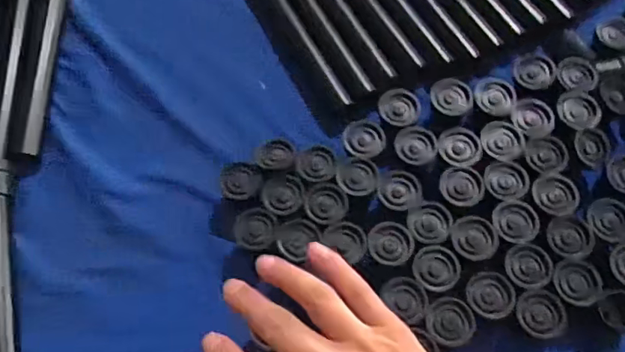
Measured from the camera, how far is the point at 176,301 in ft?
1.385

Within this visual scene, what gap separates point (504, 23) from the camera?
49.1 centimetres

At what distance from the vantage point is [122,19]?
545mm

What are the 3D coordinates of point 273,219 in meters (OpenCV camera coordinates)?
(-0.031, 0.036, 0.411)

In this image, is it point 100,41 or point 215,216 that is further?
point 100,41

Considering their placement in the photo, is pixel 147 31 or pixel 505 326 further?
pixel 147 31

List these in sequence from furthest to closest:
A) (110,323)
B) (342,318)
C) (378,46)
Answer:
1. (378,46)
2. (110,323)
3. (342,318)

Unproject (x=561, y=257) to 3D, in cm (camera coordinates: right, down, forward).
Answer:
(18.8, 6.2, 38.1)

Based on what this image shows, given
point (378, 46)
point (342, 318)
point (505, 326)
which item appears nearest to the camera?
point (342, 318)

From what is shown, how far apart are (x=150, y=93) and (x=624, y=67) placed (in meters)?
0.432

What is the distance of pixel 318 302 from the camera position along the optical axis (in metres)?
0.294

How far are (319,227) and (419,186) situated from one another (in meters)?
0.088

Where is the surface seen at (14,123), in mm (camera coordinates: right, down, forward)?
(-273, -47, 478)

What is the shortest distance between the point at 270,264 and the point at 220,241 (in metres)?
0.133

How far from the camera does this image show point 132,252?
0.434 meters

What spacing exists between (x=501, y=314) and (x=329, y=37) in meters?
0.300

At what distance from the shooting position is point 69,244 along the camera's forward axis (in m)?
0.436

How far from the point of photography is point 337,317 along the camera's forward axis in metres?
0.288

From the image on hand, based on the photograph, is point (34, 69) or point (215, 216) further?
point (34, 69)

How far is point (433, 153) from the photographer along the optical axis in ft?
1.396

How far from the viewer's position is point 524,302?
371mm

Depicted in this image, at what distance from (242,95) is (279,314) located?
0.860 ft

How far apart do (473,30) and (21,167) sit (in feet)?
1.430
